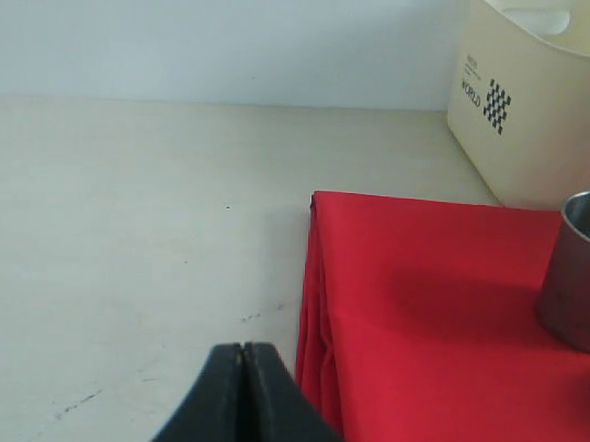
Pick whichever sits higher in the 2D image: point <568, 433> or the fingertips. the fingertips
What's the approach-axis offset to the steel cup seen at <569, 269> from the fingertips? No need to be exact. 7 inches
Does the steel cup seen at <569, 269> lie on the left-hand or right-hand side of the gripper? right
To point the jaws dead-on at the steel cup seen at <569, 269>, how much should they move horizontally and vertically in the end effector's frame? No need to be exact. right 8 inches, then down 2 inches
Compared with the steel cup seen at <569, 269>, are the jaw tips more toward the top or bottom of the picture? bottom
